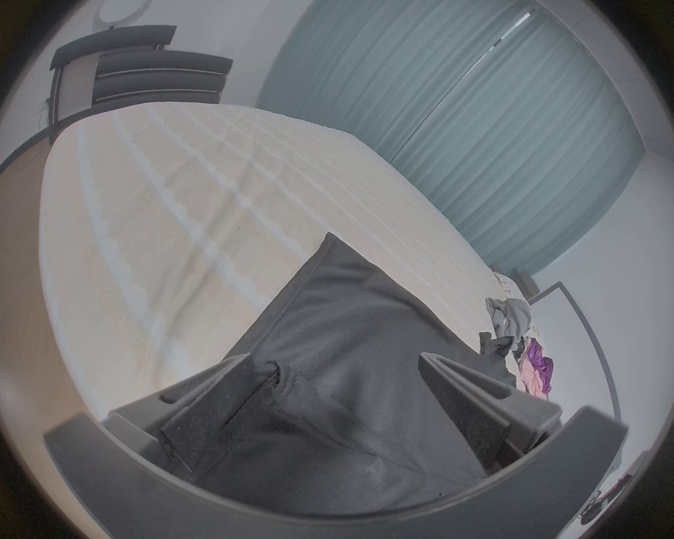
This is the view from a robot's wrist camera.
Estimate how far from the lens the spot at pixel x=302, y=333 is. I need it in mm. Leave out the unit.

148

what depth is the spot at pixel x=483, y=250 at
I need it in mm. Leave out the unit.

1364

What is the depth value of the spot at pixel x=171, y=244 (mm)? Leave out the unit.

127

